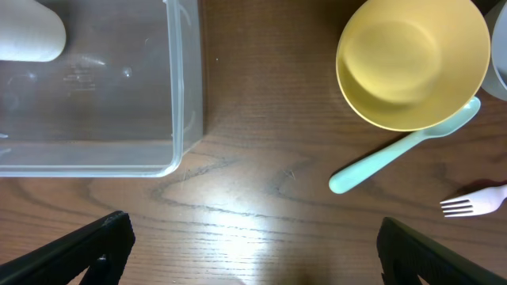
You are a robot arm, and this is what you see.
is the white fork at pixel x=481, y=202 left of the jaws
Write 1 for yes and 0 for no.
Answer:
0
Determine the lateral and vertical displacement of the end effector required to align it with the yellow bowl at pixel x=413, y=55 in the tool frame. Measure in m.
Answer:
0.156 right, 0.045 up
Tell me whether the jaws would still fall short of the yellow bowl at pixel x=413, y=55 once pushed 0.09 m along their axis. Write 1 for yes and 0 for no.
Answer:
1
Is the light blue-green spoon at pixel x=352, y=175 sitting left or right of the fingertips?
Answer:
right
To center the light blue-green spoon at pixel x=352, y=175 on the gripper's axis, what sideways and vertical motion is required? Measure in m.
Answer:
0.106 right, 0.073 down
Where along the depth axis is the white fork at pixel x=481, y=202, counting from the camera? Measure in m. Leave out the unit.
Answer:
0.255
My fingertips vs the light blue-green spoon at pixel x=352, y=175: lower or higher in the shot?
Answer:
lower
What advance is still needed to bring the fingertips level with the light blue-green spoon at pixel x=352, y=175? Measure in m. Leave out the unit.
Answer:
0.160
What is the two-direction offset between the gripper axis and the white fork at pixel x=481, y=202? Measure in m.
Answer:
0.230 right, 0.090 down
